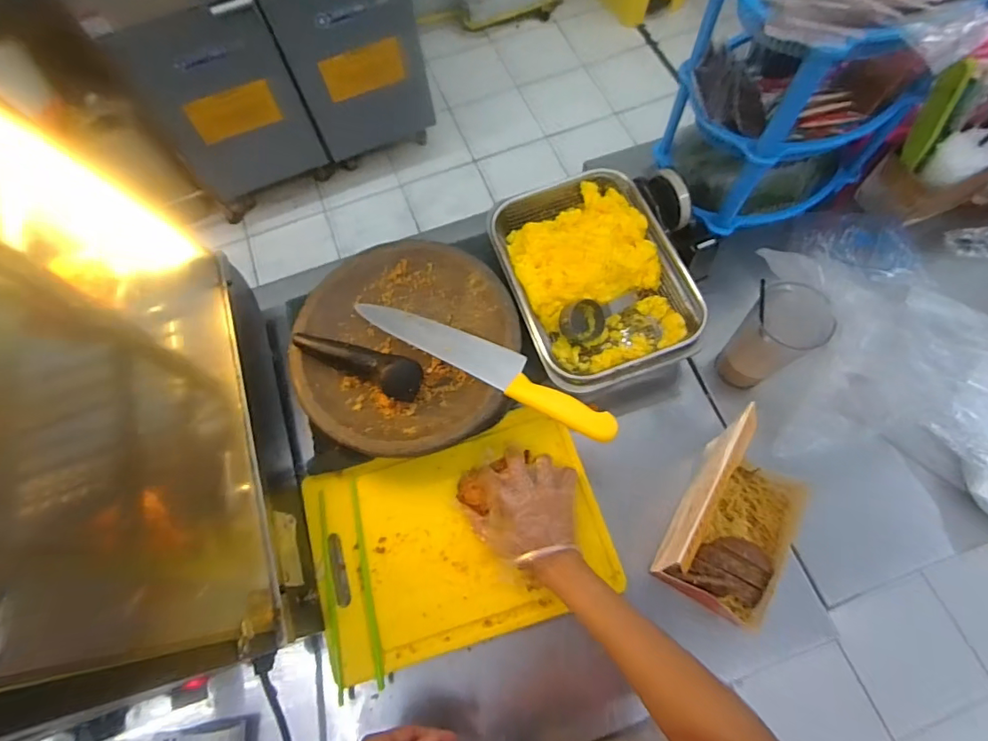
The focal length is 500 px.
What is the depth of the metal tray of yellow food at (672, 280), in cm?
69.0
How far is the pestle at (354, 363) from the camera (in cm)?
63.5
